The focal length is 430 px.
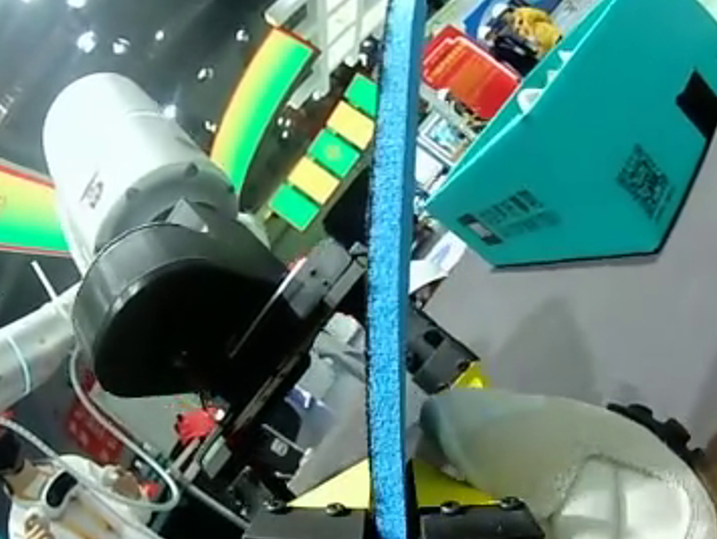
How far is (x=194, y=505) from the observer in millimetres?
1700

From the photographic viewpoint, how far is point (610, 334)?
25.7 cm

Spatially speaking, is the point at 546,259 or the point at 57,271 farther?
the point at 57,271

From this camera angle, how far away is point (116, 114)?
0.766 ft

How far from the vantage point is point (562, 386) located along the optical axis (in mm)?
270

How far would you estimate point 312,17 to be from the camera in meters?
7.041

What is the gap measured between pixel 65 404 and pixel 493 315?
20.421 feet

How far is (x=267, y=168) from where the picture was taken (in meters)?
7.885

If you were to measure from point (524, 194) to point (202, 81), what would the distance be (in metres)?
7.499

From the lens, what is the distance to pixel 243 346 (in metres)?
0.175

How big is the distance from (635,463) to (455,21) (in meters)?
9.197

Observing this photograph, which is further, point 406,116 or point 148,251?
point 148,251

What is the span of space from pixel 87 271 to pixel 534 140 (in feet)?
0.884

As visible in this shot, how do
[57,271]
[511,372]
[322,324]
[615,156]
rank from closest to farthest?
[322,324] < [615,156] < [511,372] < [57,271]

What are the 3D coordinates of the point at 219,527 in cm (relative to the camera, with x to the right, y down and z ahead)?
(-69.3, 121.1, 170.1)

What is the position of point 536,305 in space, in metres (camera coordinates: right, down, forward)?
(0.177, 0.034, 0.402)

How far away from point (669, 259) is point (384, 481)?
0.879ft

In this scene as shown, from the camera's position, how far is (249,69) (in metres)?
6.903

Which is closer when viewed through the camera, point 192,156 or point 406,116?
point 406,116

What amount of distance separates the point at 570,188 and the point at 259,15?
770.4cm

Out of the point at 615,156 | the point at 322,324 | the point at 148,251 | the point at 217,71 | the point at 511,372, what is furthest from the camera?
the point at 217,71

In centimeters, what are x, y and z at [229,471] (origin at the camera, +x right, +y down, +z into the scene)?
(-6.4, 9.6, 18.4)

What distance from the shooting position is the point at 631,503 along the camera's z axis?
72 millimetres
